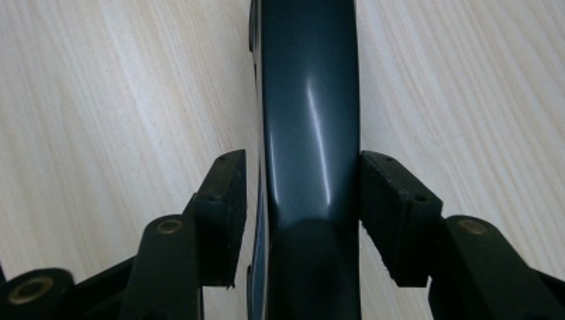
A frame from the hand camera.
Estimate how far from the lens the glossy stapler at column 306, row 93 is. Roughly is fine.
About 9 centimeters.

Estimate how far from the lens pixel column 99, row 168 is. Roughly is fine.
About 18 centimeters.

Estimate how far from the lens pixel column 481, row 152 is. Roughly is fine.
About 19 centimeters.

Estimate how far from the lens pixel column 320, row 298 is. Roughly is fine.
About 8 centimeters.

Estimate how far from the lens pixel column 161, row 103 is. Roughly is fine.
About 18 centimeters.

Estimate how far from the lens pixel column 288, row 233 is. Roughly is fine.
About 8 centimeters.

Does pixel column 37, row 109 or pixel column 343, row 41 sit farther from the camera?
Pixel column 37, row 109.

